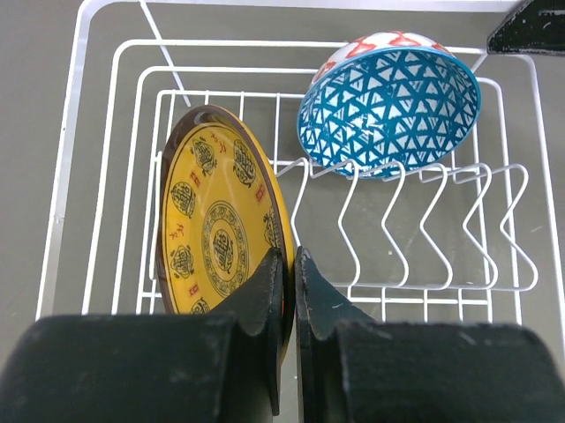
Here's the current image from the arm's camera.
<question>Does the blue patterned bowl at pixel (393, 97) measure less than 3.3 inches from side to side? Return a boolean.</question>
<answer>false</answer>
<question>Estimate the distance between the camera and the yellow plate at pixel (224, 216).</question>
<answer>approx. 7 inches</answer>
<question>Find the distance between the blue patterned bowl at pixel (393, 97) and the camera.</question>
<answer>approx. 10 inches</answer>
